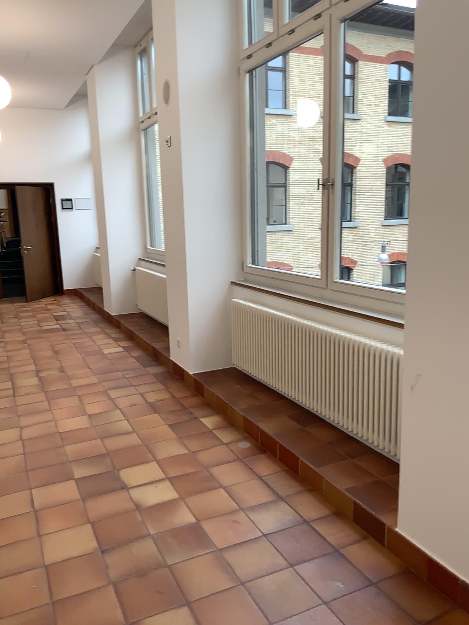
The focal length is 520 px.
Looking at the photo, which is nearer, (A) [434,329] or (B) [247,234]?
(A) [434,329]

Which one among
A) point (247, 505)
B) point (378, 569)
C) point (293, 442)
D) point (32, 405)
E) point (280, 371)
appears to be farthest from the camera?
point (32, 405)

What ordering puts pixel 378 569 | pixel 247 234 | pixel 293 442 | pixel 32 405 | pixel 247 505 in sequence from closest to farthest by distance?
pixel 378 569 → pixel 247 505 → pixel 293 442 → pixel 32 405 → pixel 247 234

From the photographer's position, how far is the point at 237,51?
4.36 metres

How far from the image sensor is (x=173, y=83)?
173 inches

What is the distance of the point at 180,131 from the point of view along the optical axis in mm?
4480

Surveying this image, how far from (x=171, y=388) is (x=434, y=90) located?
3.36 m

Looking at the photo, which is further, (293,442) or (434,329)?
(293,442)

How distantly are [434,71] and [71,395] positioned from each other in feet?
12.2

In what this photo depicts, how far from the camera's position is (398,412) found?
2559 mm

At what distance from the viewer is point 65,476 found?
3121 mm

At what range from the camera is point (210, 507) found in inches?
109

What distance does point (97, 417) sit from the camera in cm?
400

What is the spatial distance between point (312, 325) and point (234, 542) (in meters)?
1.49

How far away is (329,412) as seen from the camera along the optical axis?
3438 mm

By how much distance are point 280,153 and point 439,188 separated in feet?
9.70

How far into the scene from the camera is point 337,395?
3328 mm

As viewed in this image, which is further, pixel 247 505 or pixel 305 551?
pixel 247 505

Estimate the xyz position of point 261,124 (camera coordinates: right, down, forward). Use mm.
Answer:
(252, -1638, 4688)

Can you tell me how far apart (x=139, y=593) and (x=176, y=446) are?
136 centimetres

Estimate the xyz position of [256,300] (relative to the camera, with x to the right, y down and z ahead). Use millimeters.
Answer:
(190, -44, 4277)

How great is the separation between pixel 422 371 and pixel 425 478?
470mm

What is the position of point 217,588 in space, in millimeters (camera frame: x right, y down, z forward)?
(-67, 1183, 2168)
